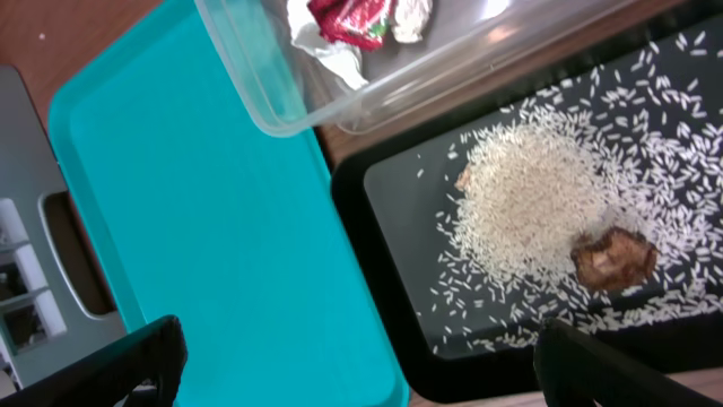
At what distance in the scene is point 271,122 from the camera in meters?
0.201

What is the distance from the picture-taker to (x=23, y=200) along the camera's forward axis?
15.46 inches

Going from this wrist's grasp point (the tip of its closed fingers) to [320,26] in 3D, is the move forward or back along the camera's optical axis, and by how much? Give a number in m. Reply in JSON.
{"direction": "forward", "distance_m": 0.128}

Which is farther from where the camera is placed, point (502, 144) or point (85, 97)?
point (85, 97)

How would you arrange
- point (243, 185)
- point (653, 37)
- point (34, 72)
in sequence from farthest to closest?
point (34, 72) > point (243, 185) > point (653, 37)

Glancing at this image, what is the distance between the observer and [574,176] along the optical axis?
0.781ft

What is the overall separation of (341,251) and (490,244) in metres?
0.119

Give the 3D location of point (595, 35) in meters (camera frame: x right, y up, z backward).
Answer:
(0.147, 0.103, -0.224)

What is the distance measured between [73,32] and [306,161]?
1.028 ft

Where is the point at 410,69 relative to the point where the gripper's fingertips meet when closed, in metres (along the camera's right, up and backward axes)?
(0.025, 0.097, -0.076)

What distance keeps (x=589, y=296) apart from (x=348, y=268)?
0.177 metres

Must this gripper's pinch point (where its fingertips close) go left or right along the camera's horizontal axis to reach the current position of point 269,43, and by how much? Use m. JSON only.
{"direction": "left", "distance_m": 0.061}

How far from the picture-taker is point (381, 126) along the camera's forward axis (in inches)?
11.09

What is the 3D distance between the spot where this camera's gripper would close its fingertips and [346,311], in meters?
0.231

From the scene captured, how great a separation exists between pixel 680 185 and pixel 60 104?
555 millimetres

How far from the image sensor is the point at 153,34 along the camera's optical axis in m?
0.342

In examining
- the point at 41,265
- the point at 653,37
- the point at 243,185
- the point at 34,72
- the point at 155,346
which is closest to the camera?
the point at 155,346

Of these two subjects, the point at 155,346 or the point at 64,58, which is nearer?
the point at 155,346

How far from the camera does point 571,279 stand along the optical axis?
0.249 meters

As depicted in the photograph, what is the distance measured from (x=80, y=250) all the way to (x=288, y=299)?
0.920 ft

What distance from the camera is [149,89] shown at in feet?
1.182

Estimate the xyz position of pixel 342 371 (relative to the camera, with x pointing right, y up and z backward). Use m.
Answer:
(-0.014, -0.152, -0.328)

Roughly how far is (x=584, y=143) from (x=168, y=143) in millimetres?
358

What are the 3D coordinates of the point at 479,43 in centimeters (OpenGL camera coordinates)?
(8.0, 10.4, -24.0)

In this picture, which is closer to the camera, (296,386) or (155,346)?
(155,346)

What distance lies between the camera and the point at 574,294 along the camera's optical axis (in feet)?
0.818

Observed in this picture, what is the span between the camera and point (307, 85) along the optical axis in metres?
0.290
